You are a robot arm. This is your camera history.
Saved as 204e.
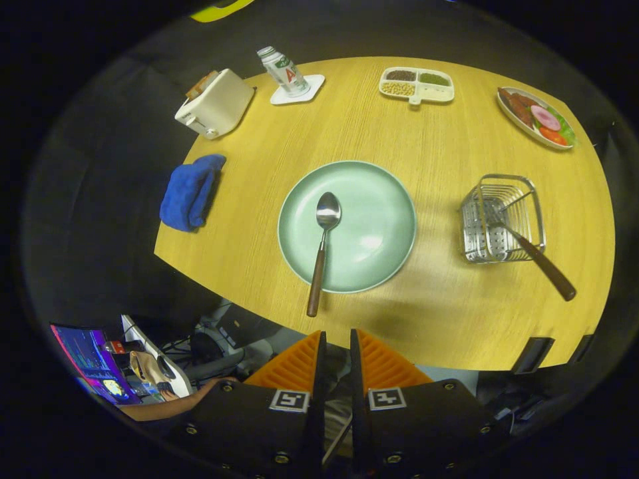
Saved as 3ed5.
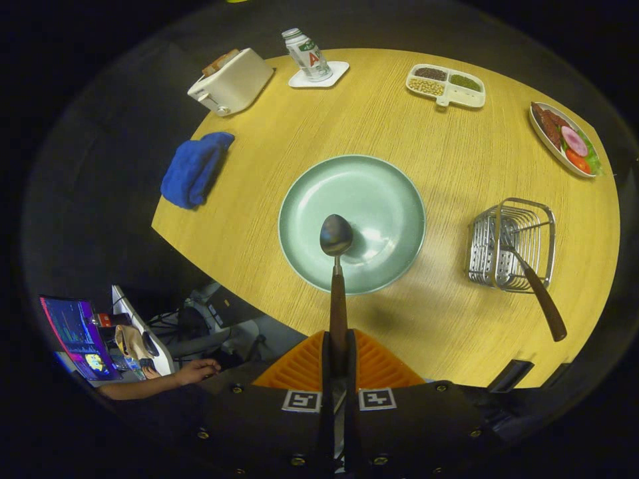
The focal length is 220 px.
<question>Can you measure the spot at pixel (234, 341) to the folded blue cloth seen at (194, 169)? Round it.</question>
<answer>Around 132 centimetres, point to point.</answer>
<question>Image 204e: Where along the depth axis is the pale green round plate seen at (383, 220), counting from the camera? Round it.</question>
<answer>Close to 30 centimetres.</answer>
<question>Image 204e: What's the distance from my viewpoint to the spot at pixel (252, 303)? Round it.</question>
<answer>It's 37 centimetres away.</answer>
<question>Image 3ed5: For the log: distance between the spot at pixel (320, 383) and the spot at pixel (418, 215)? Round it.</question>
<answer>approx 25 centimetres</answer>
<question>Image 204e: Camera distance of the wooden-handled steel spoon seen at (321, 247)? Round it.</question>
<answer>I'd estimate 31 centimetres.</answer>
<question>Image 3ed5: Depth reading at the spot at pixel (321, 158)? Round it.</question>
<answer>Roughly 35 centimetres from the viewpoint.</answer>
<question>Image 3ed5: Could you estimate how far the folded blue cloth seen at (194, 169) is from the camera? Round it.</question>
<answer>37 centimetres, roughly.</answer>
